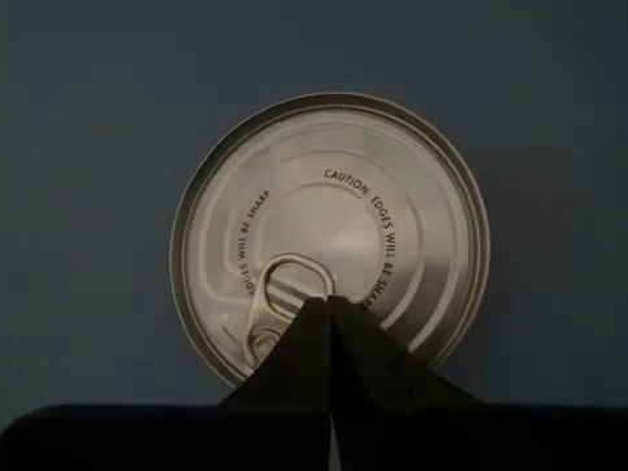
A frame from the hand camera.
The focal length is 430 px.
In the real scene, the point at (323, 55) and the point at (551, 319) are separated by 11.3 centimetres, point to point.
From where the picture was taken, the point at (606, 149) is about 13.0 centimetres away.
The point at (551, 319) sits 12.7 centimetres from the camera.
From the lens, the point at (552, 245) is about 12.9 centimetres away.
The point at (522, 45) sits 13.9 centimetres from the camera.
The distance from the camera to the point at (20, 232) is 17.6 centimetres.
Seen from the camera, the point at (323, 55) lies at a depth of 15.4 centimetres.
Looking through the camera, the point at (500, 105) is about 13.7 centimetres away.
